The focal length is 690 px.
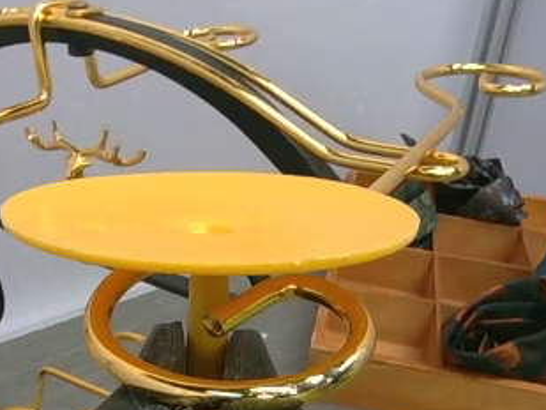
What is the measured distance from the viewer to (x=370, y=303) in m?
0.57

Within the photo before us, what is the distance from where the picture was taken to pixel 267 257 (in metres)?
0.10

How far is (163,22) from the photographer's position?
556 mm

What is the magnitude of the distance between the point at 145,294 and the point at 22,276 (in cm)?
11.1

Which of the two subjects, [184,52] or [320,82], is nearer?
[184,52]

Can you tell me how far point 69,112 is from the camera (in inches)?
20.71

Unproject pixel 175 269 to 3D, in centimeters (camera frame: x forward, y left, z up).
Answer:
(9.3, 1.3, -0.9)

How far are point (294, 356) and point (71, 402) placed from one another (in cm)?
17.6

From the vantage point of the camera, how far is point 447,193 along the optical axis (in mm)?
709

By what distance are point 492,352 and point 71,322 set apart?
324mm

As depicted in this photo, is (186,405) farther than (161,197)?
No

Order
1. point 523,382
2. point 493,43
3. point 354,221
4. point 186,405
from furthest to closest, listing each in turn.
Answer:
1. point 493,43
2. point 523,382
3. point 354,221
4. point 186,405

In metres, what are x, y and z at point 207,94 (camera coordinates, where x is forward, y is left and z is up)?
(0.213, 0.020, 0.033)

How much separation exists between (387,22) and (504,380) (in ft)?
1.33

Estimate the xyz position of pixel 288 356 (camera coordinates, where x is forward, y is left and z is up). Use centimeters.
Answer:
(54.4, -1.2, -12.0)

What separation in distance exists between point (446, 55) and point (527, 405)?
18.44 inches

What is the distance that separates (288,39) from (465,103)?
0.32 metres

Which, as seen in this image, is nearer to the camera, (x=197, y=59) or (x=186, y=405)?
(x=186, y=405)

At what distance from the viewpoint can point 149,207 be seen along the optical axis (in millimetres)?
127

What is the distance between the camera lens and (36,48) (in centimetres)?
22.7

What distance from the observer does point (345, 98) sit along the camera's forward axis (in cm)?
73.5

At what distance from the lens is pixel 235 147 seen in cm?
65.6

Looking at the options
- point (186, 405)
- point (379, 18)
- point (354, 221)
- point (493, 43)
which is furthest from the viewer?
point (493, 43)
